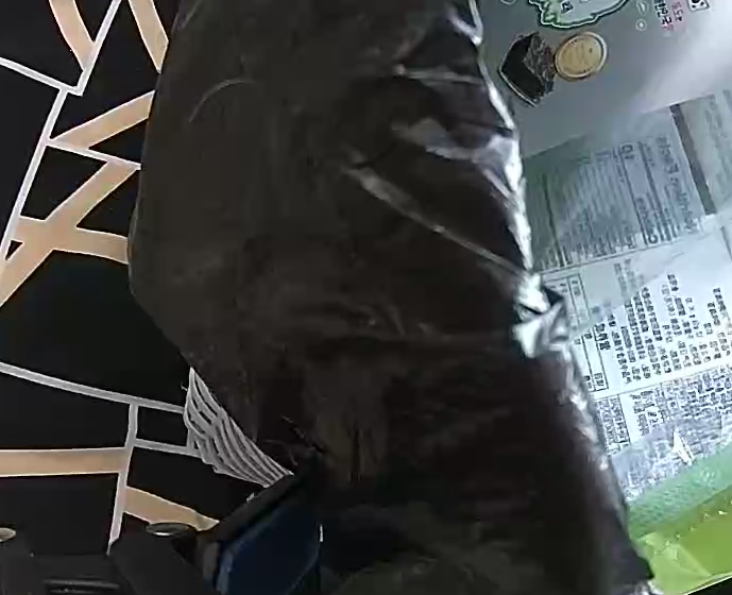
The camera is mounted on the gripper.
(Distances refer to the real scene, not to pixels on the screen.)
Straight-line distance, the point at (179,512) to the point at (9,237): 0.107m.
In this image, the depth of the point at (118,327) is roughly 0.259m.
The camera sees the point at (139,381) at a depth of 0.259m.
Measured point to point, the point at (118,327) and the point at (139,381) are 0.019m apart.
